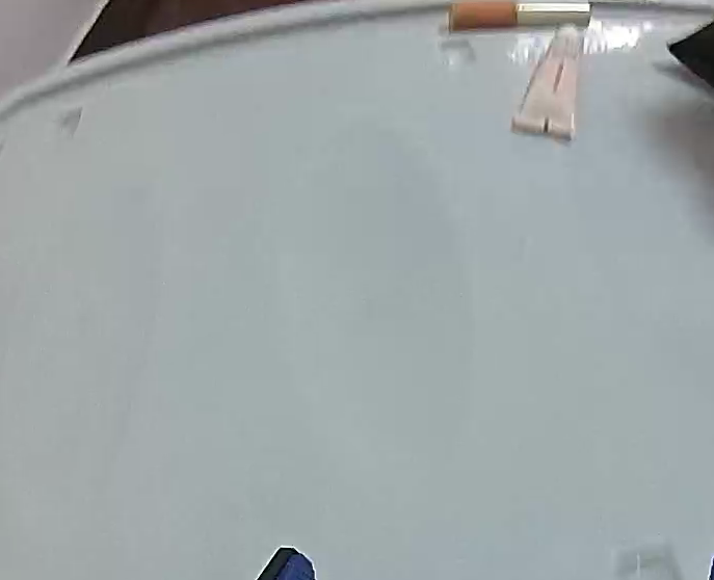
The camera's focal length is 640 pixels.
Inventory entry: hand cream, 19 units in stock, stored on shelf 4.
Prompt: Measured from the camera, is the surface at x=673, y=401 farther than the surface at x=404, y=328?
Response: no

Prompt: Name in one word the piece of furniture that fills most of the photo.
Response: Table

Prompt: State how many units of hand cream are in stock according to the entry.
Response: There are 19 units of hand cream in stock.

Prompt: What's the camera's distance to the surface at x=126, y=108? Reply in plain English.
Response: Measured from the camera, the surface at x=126, y=108 is 346 mm away.

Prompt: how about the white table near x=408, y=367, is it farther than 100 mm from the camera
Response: yes

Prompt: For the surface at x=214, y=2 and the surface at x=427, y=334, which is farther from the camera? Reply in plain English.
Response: Between the surface at x=214, y=2 and the surface at x=427, y=334, the one lying at greater depth is the surface at x=214, y=2.

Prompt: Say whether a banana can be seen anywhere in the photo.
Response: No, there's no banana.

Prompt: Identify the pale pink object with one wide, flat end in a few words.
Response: A small squeeze tube

